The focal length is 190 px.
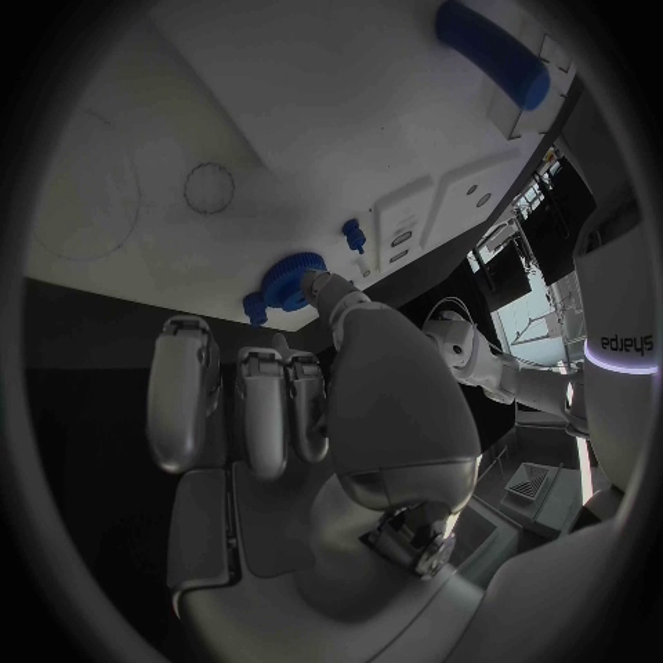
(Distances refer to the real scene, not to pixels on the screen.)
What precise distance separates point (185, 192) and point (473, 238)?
1.490 feet

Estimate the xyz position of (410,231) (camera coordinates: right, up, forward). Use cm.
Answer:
(8.5, 8.0, 16.5)

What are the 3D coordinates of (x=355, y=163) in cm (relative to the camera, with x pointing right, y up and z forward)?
(1.6, 7.3, 8.6)

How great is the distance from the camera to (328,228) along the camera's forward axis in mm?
130

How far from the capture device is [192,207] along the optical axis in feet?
0.22

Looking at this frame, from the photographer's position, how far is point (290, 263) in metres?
0.14

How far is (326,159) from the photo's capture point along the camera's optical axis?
0.08m

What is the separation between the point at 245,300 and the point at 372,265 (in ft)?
0.49

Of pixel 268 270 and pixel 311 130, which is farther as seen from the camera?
pixel 268 270

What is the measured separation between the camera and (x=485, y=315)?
1129 mm

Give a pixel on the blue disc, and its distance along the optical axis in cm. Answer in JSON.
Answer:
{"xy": [287, 281], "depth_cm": 14.5}

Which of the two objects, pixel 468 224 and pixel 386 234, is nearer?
pixel 386 234

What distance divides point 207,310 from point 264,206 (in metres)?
0.10

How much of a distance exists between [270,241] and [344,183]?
0.06 metres

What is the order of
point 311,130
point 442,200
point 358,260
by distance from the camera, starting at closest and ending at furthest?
1. point 311,130
2. point 442,200
3. point 358,260

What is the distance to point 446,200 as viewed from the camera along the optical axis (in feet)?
0.45

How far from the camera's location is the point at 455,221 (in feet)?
0.62

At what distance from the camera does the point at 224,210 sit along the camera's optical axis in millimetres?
78
